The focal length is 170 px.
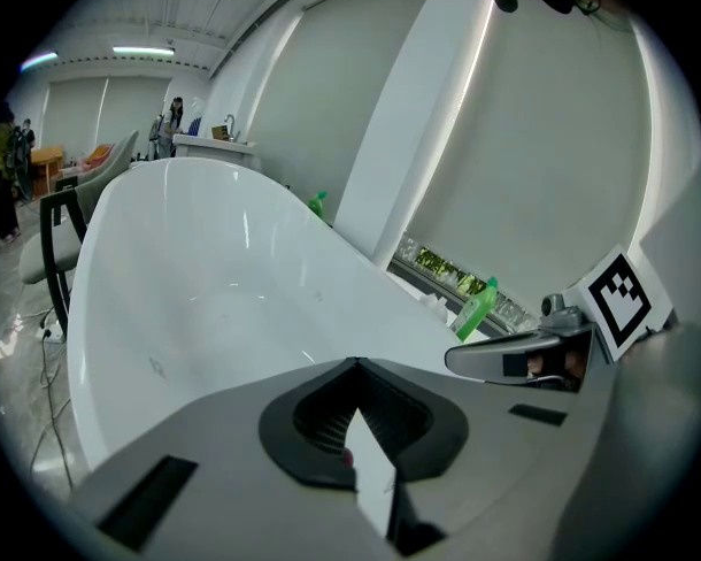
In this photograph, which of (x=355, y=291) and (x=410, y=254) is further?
(x=410, y=254)

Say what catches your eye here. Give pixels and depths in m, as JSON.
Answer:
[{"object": "tub", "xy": [214, 292], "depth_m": 0.650}]

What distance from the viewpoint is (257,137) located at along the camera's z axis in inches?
41.64

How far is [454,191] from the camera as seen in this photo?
0.490 m

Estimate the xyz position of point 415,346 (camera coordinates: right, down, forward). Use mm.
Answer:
(166, 171, 417)

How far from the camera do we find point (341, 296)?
54.3cm

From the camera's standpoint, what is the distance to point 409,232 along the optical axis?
0.619m

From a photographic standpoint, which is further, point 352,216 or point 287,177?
point 287,177

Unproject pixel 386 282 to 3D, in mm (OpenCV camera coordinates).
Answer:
(96, 5, 454)

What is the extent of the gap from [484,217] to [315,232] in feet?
1.871

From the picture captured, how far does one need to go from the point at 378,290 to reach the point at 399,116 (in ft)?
1.718

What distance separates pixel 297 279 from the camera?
0.653m

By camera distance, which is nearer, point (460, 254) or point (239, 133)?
point (460, 254)

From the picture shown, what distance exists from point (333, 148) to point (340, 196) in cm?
24.9

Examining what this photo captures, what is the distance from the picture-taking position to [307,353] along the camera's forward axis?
0.608m

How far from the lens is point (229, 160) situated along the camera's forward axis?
2.493 feet

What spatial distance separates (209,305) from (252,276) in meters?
0.224

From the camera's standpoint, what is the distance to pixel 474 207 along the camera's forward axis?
46.6 cm
